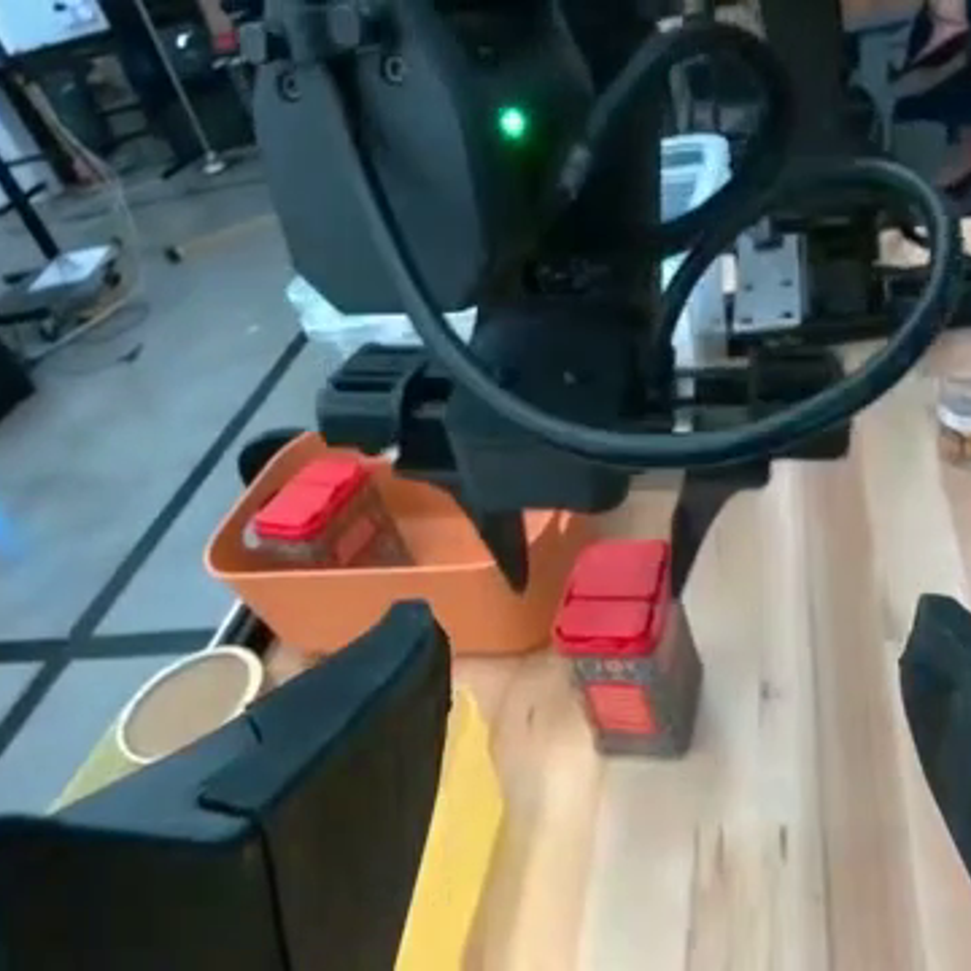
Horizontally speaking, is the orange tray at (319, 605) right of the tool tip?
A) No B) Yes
A)

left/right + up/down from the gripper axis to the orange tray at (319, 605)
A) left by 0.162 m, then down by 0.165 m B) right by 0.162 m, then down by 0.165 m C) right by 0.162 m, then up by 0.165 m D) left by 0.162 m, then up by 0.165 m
A)

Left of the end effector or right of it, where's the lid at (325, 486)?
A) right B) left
B)

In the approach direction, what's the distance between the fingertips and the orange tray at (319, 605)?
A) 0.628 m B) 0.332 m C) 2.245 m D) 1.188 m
B)

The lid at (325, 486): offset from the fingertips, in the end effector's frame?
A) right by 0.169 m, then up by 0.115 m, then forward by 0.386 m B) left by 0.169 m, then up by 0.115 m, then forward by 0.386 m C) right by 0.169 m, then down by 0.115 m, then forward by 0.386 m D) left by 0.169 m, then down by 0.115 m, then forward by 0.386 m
D)

